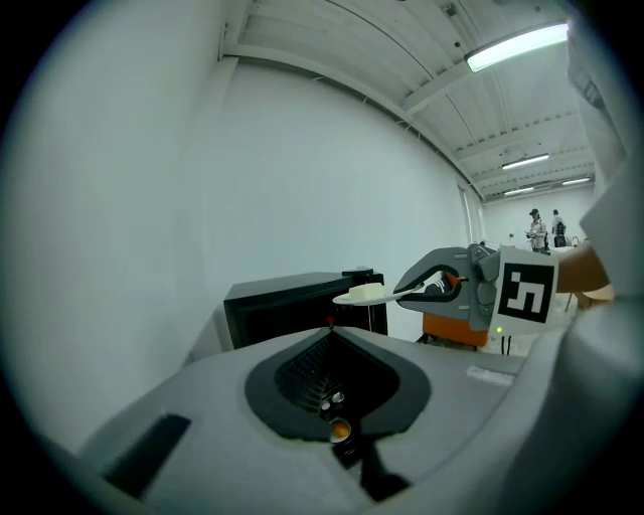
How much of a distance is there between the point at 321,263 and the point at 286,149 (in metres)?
0.719

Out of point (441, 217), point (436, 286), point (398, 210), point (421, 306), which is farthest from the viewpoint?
point (441, 217)

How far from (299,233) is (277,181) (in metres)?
0.314

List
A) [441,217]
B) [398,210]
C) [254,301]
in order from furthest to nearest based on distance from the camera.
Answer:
1. [441,217]
2. [398,210]
3. [254,301]

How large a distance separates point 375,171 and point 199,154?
4.108 ft

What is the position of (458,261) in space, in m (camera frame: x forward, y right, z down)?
(0.151, 0.164, 0.006)

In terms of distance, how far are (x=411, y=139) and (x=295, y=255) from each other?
2.268 metres

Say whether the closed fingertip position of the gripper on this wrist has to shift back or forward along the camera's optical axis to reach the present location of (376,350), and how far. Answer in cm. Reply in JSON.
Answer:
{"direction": "back", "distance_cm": 3.6}

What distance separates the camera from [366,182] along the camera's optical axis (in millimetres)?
1099

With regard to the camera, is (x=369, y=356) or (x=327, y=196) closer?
(x=369, y=356)

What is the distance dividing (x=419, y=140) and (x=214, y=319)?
3073mm

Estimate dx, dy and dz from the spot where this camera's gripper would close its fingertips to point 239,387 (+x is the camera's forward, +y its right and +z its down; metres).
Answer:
(-0.065, -0.042, 0.000)

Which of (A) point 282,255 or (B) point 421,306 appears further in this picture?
(A) point 282,255

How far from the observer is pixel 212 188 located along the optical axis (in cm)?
58.9

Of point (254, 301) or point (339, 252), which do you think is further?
point (339, 252)

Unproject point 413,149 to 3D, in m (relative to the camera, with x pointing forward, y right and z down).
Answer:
(1.611, 1.180, -1.427)

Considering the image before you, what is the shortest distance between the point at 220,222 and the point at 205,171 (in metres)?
0.279

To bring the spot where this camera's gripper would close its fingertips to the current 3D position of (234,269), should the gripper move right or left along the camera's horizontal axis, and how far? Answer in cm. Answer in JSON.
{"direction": "left", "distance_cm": 41.5}

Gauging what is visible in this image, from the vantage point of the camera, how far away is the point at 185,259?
20.33 inches

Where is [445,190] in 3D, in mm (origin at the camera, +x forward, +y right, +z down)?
(2051, 2037, -1108)

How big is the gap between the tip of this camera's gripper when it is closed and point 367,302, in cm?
13.2

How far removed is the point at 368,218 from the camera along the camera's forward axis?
3.544 feet

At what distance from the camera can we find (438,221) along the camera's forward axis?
175.3 centimetres

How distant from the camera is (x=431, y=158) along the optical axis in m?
1.904

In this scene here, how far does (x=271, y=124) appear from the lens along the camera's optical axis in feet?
2.442

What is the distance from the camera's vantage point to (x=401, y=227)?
4.221 ft

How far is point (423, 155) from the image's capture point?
68.92 inches
